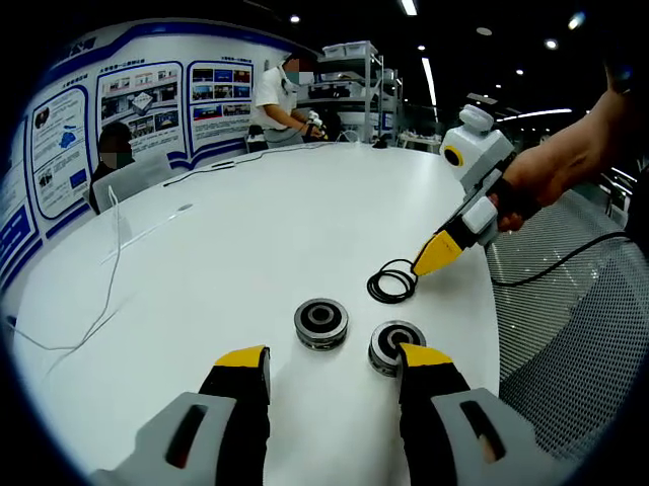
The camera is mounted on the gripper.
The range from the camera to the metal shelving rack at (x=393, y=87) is 107.9 inches.
